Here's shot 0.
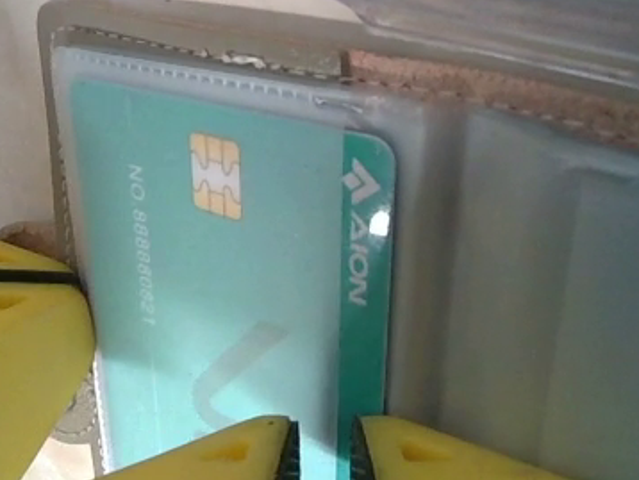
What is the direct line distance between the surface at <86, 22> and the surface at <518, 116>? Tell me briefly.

I get 0.070 metres.

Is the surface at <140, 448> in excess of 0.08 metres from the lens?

Yep

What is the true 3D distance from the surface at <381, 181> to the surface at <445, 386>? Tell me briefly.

About 0.025 metres.

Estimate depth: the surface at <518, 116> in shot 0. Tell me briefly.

Roughly 0.072 metres from the viewpoint.

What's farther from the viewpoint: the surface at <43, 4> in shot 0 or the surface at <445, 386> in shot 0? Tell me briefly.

The surface at <43, 4> in shot 0, by depth.

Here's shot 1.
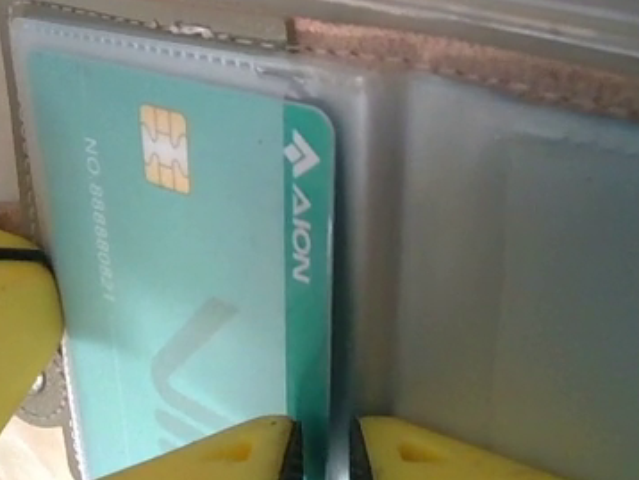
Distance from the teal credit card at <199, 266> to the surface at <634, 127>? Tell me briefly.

Roughly 0.059 metres.

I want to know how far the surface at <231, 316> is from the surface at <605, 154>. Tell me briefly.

approx 0.055 metres

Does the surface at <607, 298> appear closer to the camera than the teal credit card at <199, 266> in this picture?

Yep

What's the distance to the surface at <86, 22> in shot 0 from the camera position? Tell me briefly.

It's about 0.107 metres away.

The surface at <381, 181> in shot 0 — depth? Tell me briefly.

0.078 metres or so.

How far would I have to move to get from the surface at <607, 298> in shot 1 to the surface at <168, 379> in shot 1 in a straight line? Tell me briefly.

~0.070 metres

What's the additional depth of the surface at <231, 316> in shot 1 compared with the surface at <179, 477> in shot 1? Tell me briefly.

Looks like 0.021 metres.

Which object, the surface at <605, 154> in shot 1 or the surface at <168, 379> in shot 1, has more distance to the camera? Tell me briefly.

The surface at <168, 379> in shot 1 is more distant.

